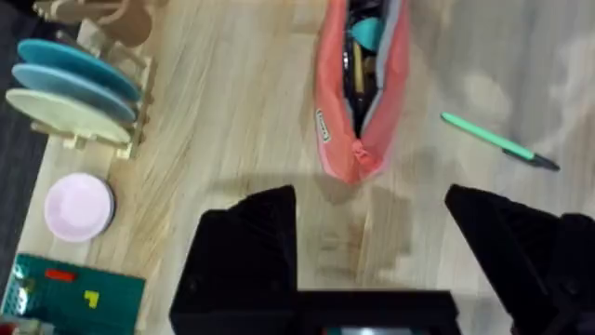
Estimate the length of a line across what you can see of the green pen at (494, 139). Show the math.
Actual size ≈ 14.7 cm
Opposite edges: (440, 114), (557, 170)
Apparent size = √((557 - 440)² + (170 - 114)²) = 130 px
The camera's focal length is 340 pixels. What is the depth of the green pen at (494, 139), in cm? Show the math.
Distance from the camera = focal length · actual size / apparent size = 340 · 14.7 / 130 = 38.4 cm
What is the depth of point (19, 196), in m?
1.265
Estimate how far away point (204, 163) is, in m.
0.415
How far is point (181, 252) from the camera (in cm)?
40.4
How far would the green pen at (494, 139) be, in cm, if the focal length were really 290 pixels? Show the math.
Distance from the camera = focal length · actual size / apparent size = 290 · 14.7 / 130 = 32.8 cm
